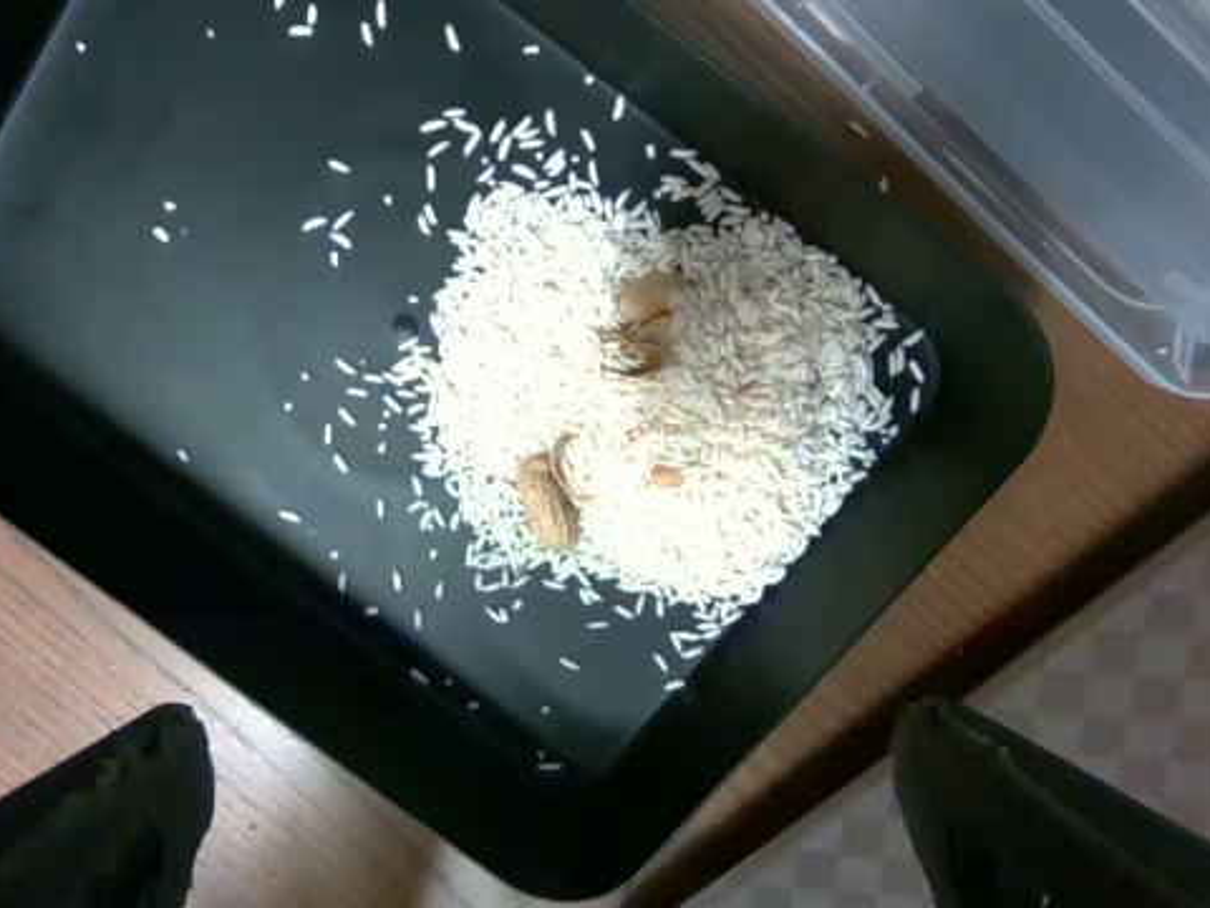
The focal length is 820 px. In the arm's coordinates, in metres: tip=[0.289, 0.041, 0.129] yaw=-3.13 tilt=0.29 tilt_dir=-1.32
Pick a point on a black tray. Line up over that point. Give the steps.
Black tray: pixel (61, 349)
Going straight down, the gripper lands at: (575, 494)
Gap right in the picture ≈ -0.153 m
Gap up in the picture ≈ 0.037 m
Picture right, in the arm's axes = (cos(yaw), sin(yaw)) = (cos(-3.13), sin(-3.13)) = (-1.000, -0.012)
Picture up, in the arm's axes = (-sin(yaw), cos(yaw)) = (0.012, -1.000)
Move = gap right * picture right + gap up * picture up = -0.153 * (-1.000, -0.012) + 0.037 * (0.012, -1.000) = (0.153, -0.035) m
Target = tip + move = (0.289, 0.041) + (0.153, -0.035) = (0.442, 0.006) m
Distance to move = sqrt(0.153^2 + (-0.035)^2) = 0.157 m
Lined up before moving (within 0.02 m)? 0.157 >= 0.02, so no
